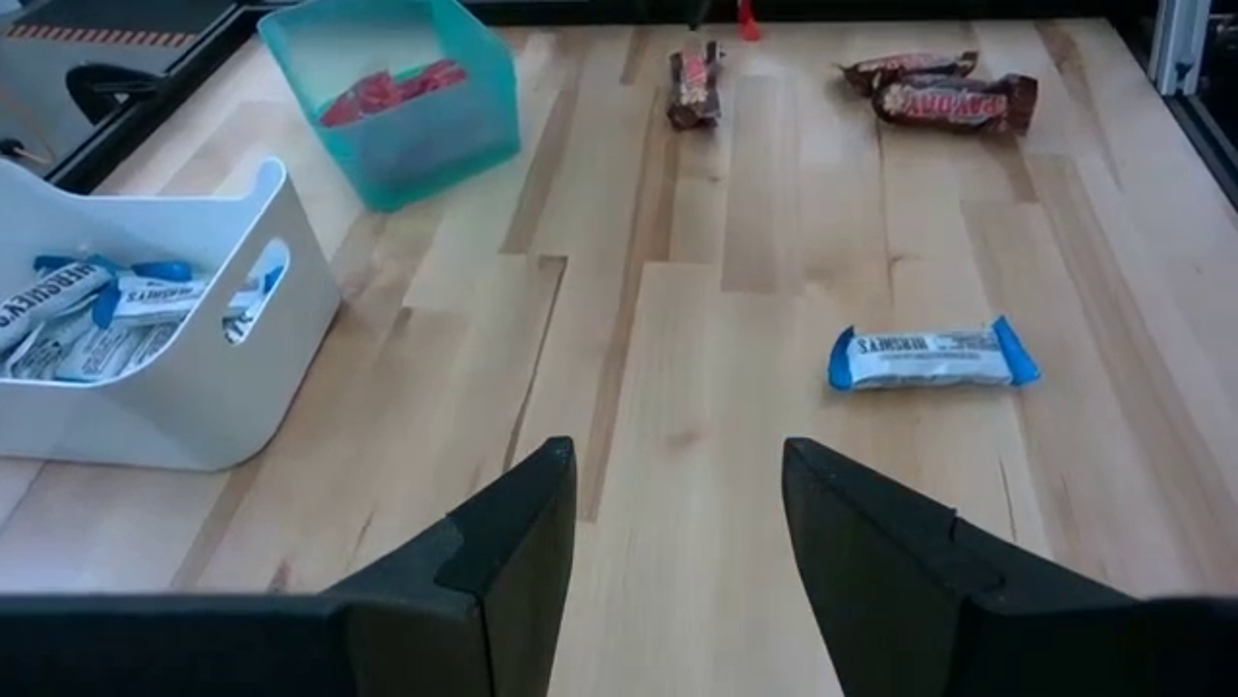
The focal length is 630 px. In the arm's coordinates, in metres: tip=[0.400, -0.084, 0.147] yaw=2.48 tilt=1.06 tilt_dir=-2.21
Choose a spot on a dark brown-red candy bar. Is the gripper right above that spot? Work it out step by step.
Dark brown-red candy bar: at (960, 105)
Spot straight below the gripper: (674, 679)
Error right in the picture ≈ 0.194 m
Error up in the picture ≈ 0.313 m
Picture right, in the arm's axes = (cos(yaw), sin(yaw)) = (cos(2.48), sin(2.48)) = (-0.789, 0.614)
Picture up, in the arm's axes = (-sin(yaw), cos(yaw)) = (-0.614, -0.789)
Move = error right × picture right + error up × picture up = 0.194 × (-0.789, 0.614) + 0.313 × (-0.614, -0.789) = (-0.345, -0.128) m
Goal = tip + move = (0.400, -0.084) + (-0.345, -0.128) = (0.055, -0.212) m
Distance to move = √((-0.345)² + (-0.128)²) = 0.368 m
Lined up (within 0.02 m)? 0.368 ≥ 0.02, so no
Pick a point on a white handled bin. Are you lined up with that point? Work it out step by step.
White handled bin: at (186, 415)
Spot straight below the gripper: (674, 679)
Error right in the picture ≈ -0.195 m
Error up in the picture ≈ 0.089 m
Picture right, in the arm's axes = (cos(yaw), sin(yaw)) = (cos(2.48), sin(2.48)) = (-0.789, 0.614)
Picture up, in the arm's axes = (-sin(yaw), cos(yaw)) = (-0.614, -0.789)
Move = error right × picture right + error up × picture up = -0.195 × (-0.789, 0.614) + 0.089 × (-0.614, -0.789) = (0.099, -0.190) m
Goal = tip + move = (0.400, -0.084) + (0.099, -0.190) = (0.499, -0.274) m
Distance to move = √(0.099² + (-0.190)²) = 0.214 m
Lined up (within 0.02 m)? 0.214 ≥ 0.02, so no
